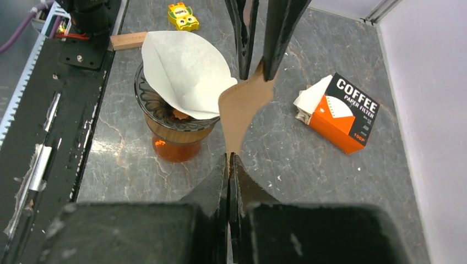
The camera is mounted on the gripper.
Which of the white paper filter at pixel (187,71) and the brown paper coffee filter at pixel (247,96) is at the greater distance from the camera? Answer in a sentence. Given the white paper filter at pixel (187,71) and the brown paper coffee filter at pixel (247,96), the farther one from the lens is the white paper filter.
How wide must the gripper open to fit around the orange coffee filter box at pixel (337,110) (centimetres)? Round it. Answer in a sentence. The physical width of the orange coffee filter box at pixel (337,110) comes out to 16 cm.
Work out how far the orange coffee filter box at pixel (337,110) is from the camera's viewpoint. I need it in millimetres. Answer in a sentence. The camera sees the orange coffee filter box at pixel (337,110) at a depth of 508 mm.
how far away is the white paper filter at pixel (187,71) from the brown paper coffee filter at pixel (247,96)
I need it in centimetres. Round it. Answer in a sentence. Between the brown paper coffee filter at pixel (247,96) and the white paper filter at pixel (187,71), the distance is 16 cm.
